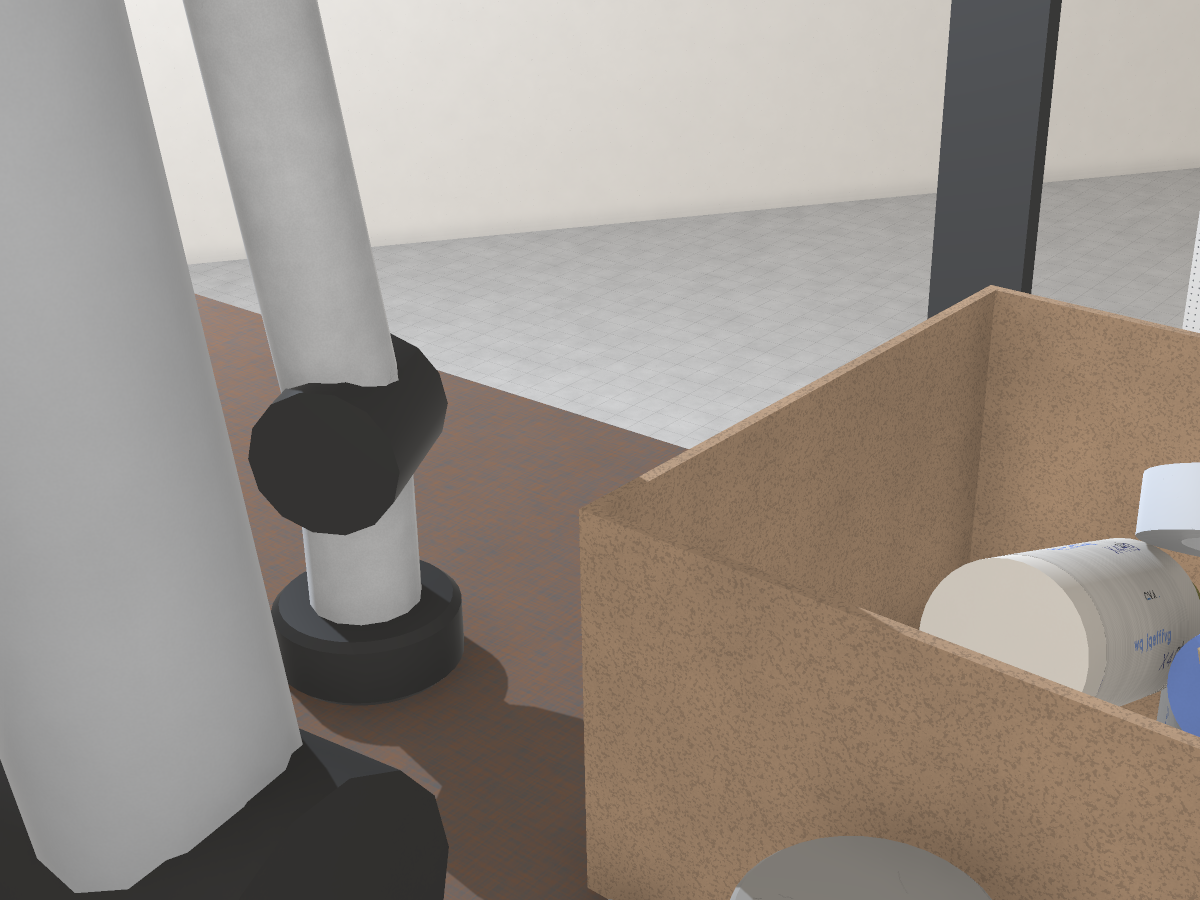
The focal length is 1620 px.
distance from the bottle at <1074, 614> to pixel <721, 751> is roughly 129mm
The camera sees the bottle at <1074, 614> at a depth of 539mm.
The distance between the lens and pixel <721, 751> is 569mm.
